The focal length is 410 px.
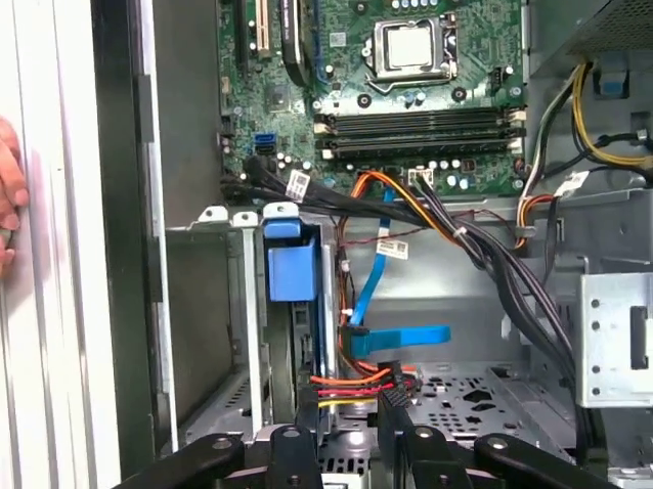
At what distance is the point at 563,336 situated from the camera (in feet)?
0.72

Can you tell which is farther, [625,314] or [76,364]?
[76,364]

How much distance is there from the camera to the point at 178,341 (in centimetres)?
24.5

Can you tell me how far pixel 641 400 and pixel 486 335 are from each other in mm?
164

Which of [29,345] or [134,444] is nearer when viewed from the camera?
[134,444]

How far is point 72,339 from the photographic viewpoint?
38.5 centimetres

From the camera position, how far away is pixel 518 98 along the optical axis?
1.052ft

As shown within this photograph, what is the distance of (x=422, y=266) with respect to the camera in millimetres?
350

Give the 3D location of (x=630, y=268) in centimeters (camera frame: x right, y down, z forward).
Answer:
(14.9, 1.2, 19.6)

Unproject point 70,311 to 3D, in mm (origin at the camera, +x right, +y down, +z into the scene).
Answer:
(-247, 64, 384)

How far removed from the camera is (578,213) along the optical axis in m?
0.24

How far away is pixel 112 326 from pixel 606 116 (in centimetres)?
38.0

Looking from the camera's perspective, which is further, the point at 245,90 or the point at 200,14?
the point at 245,90

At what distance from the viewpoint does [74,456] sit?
0.39 meters

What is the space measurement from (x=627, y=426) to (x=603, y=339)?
5.5cm

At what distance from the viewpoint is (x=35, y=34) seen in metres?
0.38

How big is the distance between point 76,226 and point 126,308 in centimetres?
24.4
